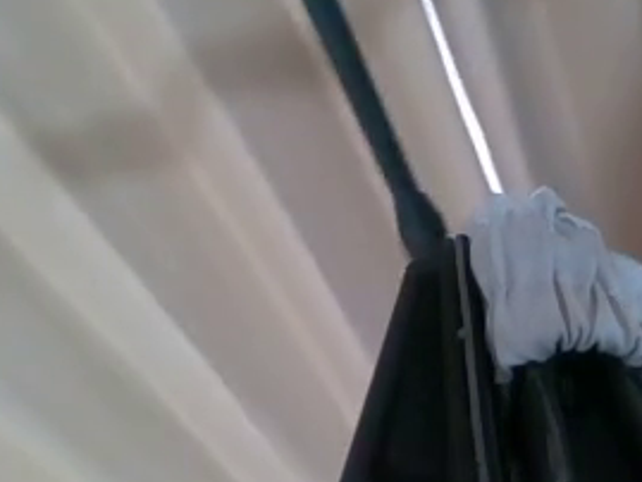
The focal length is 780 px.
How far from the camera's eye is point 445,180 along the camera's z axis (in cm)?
84.7

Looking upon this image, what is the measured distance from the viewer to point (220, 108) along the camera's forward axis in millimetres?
769

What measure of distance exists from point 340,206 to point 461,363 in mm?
742

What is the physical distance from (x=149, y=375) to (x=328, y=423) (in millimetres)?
257

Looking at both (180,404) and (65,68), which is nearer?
(65,68)

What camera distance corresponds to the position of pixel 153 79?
2.437ft

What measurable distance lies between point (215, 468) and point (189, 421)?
4.48 inches

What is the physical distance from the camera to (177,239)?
0.848 m

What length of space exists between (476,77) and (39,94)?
404mm

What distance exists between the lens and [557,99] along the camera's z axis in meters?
0.804

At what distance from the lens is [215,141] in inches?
31.09

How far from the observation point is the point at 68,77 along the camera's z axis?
72.6cm

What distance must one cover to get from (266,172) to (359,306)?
223 mm

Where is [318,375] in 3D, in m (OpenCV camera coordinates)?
(0.001, 0.175, 1.011)

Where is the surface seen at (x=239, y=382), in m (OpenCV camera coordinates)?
(-0.097, 0.178, 0.988)

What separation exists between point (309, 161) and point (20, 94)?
26.9 centimetres

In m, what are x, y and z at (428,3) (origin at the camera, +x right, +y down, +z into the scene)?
(0.103, -0.220, 0.728)

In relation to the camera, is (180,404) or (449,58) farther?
(180,404)

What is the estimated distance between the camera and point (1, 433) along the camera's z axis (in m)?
0.958

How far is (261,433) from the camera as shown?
1.049 m
